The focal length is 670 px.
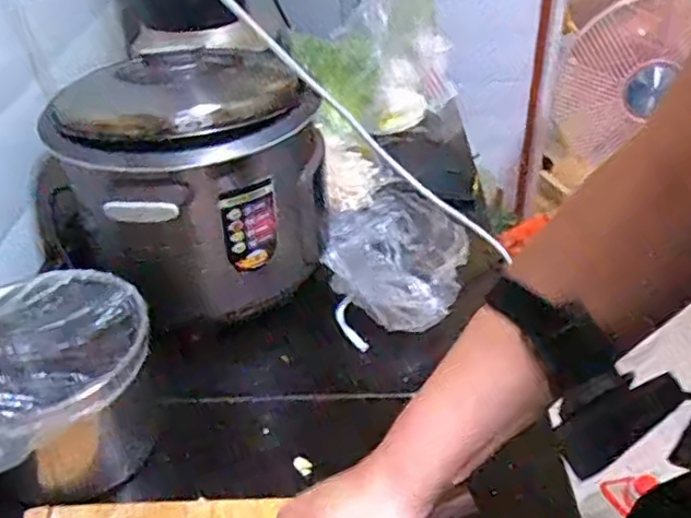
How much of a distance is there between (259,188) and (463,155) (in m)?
0.544

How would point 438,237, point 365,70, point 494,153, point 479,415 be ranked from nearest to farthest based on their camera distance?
point 479,415 < point 438,237 < point 365,70 < point 494,153

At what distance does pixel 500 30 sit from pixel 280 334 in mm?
1121

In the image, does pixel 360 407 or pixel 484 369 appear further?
pixel 360 407

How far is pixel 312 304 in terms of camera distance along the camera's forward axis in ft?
2.322

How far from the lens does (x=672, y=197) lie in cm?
35.7

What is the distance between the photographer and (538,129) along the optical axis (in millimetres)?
1709

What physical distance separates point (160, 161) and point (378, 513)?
345mm

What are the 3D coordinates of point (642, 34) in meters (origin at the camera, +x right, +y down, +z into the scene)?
(0.536, -0.406, 1.221)

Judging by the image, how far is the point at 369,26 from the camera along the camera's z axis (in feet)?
3.271

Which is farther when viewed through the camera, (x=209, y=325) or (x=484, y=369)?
(x=209, y=325)

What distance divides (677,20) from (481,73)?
45.4 centimetres

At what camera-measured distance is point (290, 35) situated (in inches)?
37.22

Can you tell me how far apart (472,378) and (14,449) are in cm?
33.1

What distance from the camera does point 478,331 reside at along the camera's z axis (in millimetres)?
383

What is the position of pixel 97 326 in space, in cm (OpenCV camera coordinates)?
(-20.5, 5.6, 54.7)

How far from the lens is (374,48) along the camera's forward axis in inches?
39.13

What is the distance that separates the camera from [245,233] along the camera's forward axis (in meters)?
0.632

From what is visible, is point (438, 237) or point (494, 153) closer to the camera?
point (438, 237)

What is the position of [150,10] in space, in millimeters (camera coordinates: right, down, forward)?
(-275, -350, 931)

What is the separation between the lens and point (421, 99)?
42.08 inches

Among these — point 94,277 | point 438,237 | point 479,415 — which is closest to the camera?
point 479,415

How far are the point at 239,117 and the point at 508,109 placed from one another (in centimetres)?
117.8
